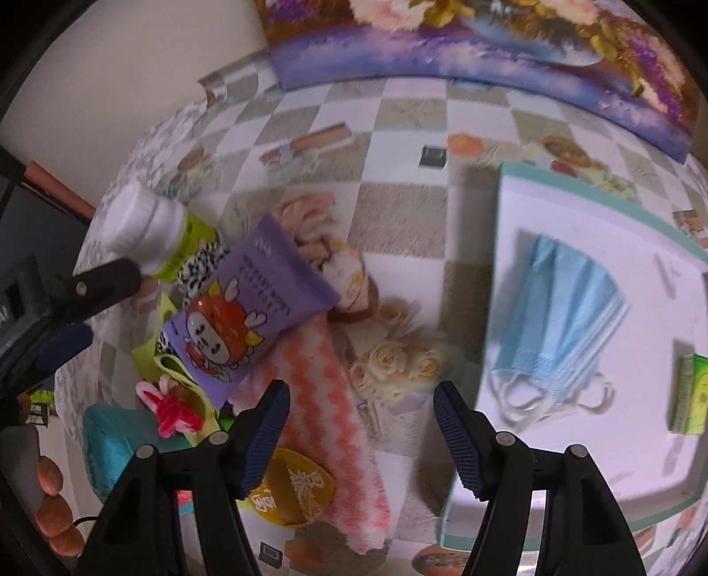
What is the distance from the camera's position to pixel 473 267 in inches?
6.17

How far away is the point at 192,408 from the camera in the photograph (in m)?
0.146

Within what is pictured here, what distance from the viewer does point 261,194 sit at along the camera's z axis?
21.3 cm

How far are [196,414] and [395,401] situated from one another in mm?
127

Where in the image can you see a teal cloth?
(115, 438)

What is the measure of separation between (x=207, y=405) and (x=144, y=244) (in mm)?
113

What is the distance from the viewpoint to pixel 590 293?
112mm

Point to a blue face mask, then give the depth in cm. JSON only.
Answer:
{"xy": [562, 332], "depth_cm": 11.1}

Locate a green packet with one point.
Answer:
(690, 394)

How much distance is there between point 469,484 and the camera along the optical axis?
0.217ft

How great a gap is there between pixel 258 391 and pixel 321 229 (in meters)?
0.098

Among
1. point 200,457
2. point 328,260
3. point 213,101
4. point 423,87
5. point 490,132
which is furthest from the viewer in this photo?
point 213,101

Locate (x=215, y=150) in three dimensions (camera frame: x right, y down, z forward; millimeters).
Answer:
(-176, -197, 256)

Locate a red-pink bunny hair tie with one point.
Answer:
(173, 409)

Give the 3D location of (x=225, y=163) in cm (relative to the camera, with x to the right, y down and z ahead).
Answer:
(-14.7, -16.3, 24.2)

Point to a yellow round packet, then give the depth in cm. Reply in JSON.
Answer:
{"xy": [296, 487], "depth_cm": 12.1}

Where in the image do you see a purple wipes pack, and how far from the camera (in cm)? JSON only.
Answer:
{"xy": [239, 310], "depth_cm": 12.7}

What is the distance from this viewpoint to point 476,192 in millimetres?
168

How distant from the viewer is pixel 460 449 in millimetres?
78

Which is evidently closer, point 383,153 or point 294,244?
point 294,244

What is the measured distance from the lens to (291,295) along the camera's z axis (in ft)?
0.425

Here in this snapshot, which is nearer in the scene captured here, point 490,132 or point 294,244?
point 294,244

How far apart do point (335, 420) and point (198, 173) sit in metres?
0.307
